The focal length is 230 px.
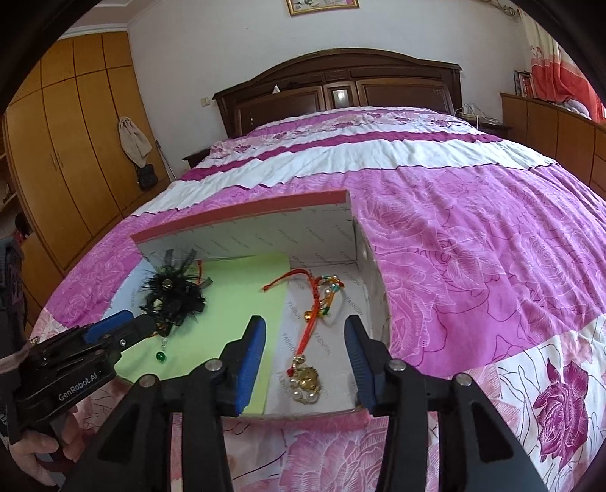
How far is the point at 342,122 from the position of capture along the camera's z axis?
3.440ft

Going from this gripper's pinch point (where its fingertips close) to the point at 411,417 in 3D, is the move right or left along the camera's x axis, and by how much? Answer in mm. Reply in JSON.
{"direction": "right", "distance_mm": 29}

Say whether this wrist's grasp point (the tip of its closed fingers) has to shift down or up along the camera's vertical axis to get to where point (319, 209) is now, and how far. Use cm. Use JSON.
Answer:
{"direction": "up", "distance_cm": 8.1}

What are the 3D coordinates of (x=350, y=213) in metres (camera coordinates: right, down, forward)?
(0.039, -0.042, 0.187)

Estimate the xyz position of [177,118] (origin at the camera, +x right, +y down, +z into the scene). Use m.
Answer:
(-1.220, -1.405, 1.685)

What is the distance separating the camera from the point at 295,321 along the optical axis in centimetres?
19.4

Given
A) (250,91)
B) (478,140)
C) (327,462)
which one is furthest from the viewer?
(250,91)

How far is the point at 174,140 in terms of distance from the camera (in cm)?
183.5

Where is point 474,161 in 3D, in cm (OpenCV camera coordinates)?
(41.4, -24.8, 40.9)

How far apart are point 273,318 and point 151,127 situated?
2.637 meters

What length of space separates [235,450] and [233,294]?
0.514 feet

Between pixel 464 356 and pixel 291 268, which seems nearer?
pixel 464 356

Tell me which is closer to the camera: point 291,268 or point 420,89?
point 291,268

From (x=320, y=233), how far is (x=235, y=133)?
194.7cm

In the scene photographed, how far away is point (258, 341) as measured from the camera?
0.102 metres

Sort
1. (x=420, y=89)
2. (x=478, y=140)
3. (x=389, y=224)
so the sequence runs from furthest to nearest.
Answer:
(x=420, y=89), (x=478, y=140), (x=389, y=224)

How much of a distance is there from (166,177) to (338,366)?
2.596 m

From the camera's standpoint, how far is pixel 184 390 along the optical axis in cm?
6.6

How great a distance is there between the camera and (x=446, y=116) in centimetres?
98.3

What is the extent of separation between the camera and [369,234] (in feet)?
0.850

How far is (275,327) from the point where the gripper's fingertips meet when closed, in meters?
0.073

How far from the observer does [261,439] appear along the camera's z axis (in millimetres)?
121

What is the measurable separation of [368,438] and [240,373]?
10.0 centimetres

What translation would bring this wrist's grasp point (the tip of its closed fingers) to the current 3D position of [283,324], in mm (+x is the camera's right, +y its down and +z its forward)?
(-19, 16, 66)

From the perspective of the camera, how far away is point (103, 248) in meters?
0.456

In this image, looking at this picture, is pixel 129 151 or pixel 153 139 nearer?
pixel 129 151

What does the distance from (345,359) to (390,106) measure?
1798 mm
